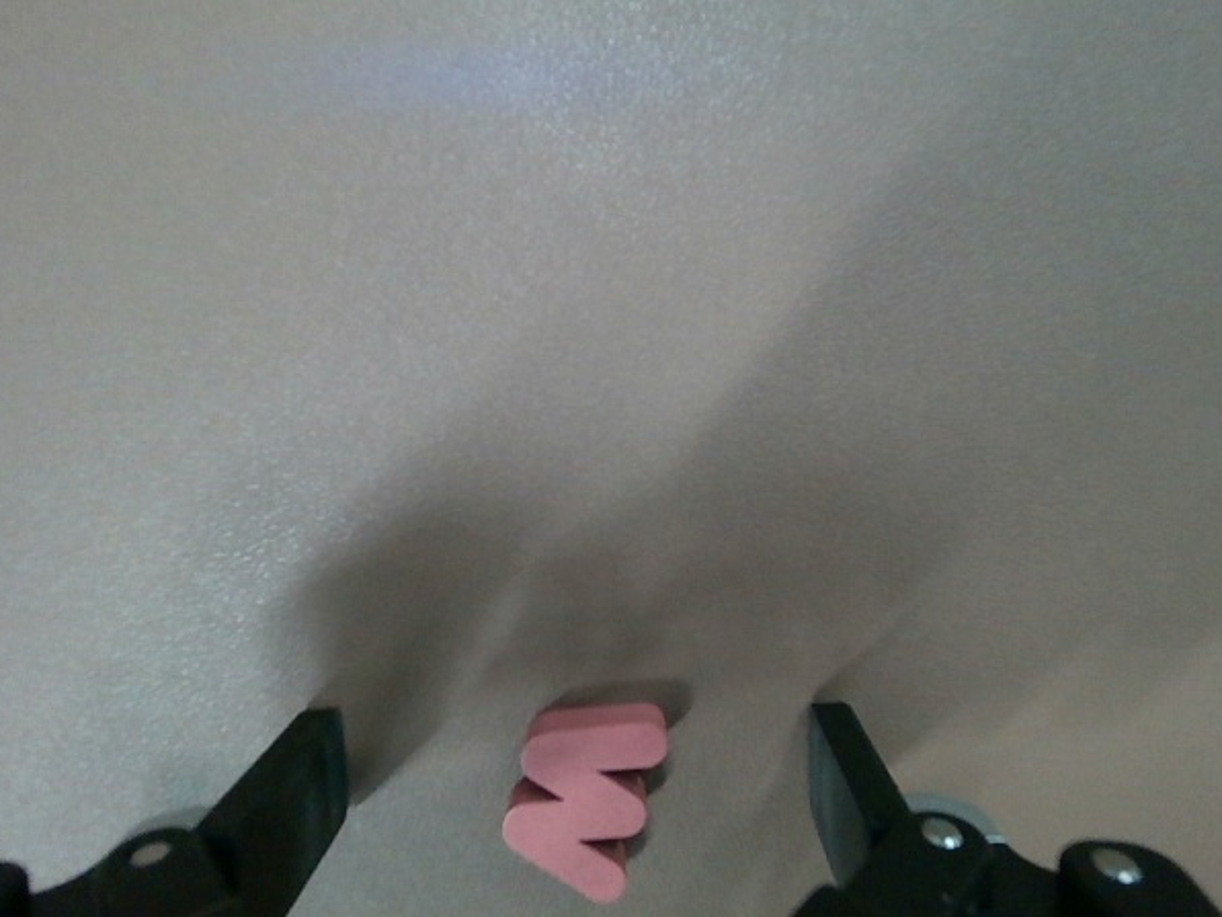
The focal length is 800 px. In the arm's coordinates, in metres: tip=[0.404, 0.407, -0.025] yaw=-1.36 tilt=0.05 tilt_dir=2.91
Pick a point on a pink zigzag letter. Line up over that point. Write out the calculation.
Pink zigzag letter: pixel (568, 805)
Spot straight below the gripper: (577, 716)
Gap right in the picture ≈ 0.000 m
Gap up in the picture ≈ -0.003 m
Picture right, in the arm's axes = (cos(yaw), sin(yaw)) = (cos(-1.36), sin(-1.36)) = (0.209, -0.978)
Picture up, in the arm's axes = (-sin(yaw), cos(yaw)) = (0.978, 0.209)
Move = gap right × picture right + gap up × picture up = 0.000 × (0.209, -0.978) + (-0.003) × (0.978, 0.209) = (-0.003, -0.001) m
New position = tip + move = (0.404, 0.407) + (-0.003, -0.001) = (0.401, 0.406) m
Distance to move = √((-0.003)² + (-0.001)²) = 0.003 m
Lined up to begin with (within 0.02 m)? 0.003 < 0.02, so yes
